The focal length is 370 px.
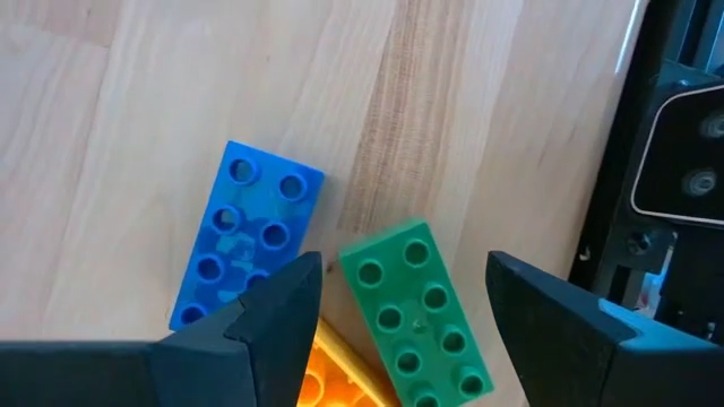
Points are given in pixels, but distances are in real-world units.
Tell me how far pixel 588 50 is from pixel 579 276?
0.305ft

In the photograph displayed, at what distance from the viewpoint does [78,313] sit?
13.3 cm

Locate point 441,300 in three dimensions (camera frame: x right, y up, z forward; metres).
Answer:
(0.025, -0.031, 0.121)

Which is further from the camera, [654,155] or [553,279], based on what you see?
[654,155]

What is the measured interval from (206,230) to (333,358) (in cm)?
5.8

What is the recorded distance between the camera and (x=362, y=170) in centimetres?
14.1

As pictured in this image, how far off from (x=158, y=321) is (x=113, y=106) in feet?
0.26

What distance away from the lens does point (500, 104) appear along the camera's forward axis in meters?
0.15

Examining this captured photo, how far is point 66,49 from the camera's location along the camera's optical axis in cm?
12.8

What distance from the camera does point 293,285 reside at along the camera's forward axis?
8.2cm

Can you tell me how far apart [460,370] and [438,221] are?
0.05m

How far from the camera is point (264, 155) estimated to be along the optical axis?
0.384ft

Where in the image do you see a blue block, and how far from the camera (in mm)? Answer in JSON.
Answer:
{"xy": [243, 242], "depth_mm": 117}

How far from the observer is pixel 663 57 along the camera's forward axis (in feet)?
0.46

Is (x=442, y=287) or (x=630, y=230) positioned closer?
(x=442, y=287)

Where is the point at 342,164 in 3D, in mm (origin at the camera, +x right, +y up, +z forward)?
(-9, 16, 140)

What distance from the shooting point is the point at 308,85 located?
0.452 feet
